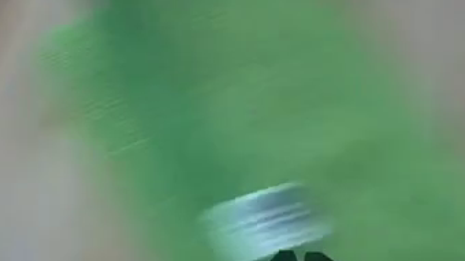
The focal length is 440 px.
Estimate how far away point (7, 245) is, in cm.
13.6
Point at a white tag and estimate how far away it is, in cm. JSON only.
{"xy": [261, 223], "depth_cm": 15.1}
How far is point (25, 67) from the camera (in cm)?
15.7
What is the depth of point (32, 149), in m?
0.147
